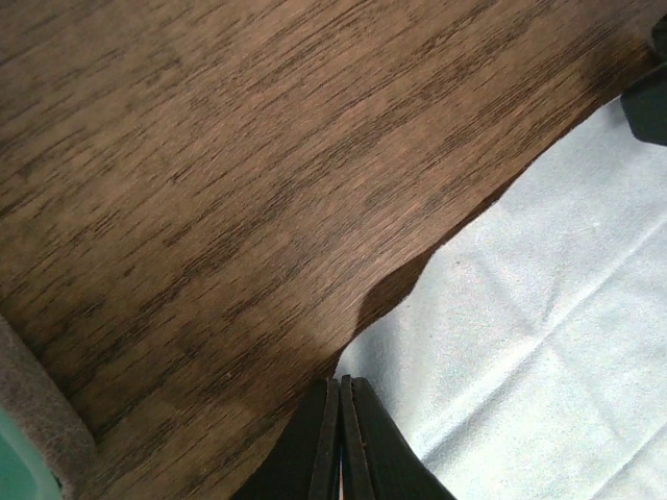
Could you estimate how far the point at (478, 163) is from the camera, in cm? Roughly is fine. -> Its depth is about 10 cm.
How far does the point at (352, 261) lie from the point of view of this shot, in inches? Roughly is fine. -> Looks like 4 in.
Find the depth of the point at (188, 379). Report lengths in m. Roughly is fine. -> I'd say 0.09 m.
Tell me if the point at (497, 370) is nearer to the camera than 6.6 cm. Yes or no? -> No
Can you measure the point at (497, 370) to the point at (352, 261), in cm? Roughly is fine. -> Around 5 cm, point to point.
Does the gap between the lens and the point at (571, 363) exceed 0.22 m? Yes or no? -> No
